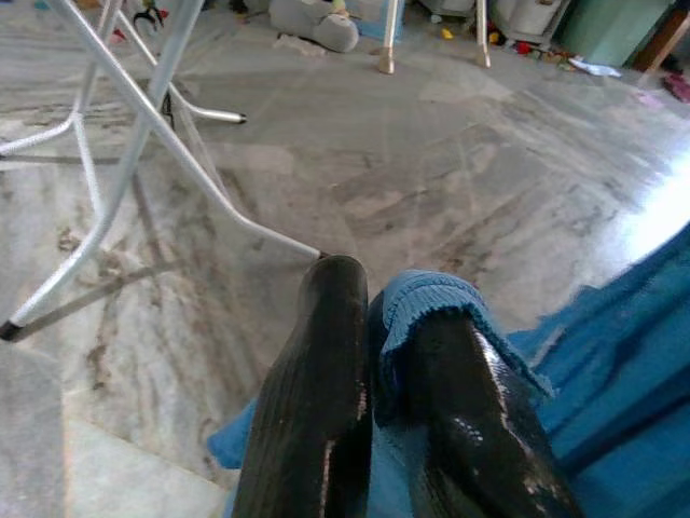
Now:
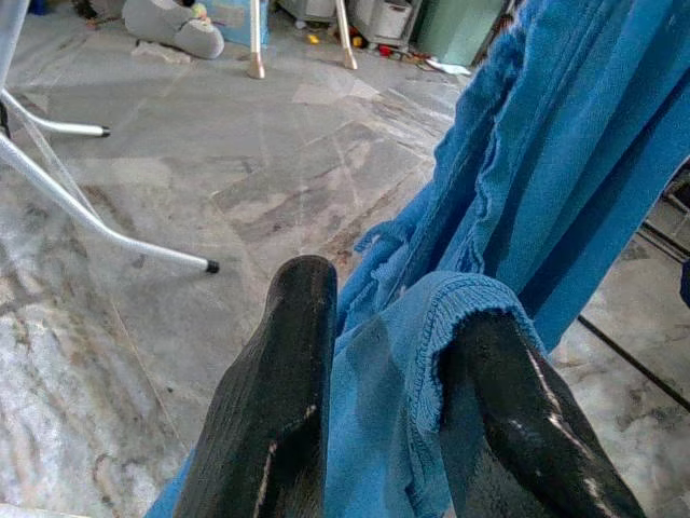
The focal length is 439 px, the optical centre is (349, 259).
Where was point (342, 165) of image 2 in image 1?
[463, 168]
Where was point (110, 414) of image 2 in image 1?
[218, 383]
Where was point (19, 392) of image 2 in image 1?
[149, 348]
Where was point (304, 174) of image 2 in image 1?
[423, 174]
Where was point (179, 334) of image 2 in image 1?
[286, 318]
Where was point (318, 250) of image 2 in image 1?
[429, 255]
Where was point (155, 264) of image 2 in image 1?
[272, 249]
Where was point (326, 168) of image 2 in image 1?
[445, 170]
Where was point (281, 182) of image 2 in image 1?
[399, 181]
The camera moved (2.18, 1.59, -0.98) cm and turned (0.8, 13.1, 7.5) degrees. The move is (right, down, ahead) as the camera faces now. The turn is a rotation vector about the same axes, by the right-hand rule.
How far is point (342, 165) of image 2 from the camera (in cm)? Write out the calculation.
Match in image 1: (463, 168)
Lens distortion: small
Without the rotation = (463, 168) rotated by (-0.8, -13.1, -7.5) degrees = (348, 170)
Parallax in x = 348 − 342 = 6 px, too small to triangulate
Depth ≈ 142.3 cm
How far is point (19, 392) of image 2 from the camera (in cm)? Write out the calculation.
Match in image 1: (149, 348)
Lens distortion: small
Without the rotation = (149, 348) rotated by (-0.8, -13.1, -7.5) degrees = (27, 404)
Parallax in y = 404 − 392 = 12 px
Pixels from centre = 404 − 259 = 145 px
Depth = (focal length × move down − pixels from centre × move ahead) / parallax = (439 × 1.59 − 145 × (-0.98)) / 12 = (698.01 − (-142.1)) / 12 = 840.11 / 12 = 70.0 cm
